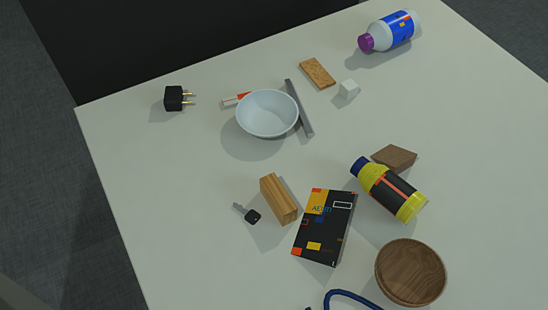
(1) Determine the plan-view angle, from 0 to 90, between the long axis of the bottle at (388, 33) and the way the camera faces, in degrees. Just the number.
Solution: 58
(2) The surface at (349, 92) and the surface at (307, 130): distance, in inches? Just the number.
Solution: 4.1
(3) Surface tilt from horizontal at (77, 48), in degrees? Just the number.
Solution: 90
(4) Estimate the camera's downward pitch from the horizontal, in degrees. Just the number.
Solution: 54
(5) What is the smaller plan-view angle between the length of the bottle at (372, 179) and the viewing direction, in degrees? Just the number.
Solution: 42
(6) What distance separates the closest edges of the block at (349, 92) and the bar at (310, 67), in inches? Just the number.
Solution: 0.7
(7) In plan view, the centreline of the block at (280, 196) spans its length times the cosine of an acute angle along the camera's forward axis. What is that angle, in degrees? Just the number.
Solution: 28
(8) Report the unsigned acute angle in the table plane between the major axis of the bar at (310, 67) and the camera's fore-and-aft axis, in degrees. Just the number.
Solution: 28
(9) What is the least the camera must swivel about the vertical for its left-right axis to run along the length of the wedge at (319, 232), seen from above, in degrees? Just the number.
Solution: 71
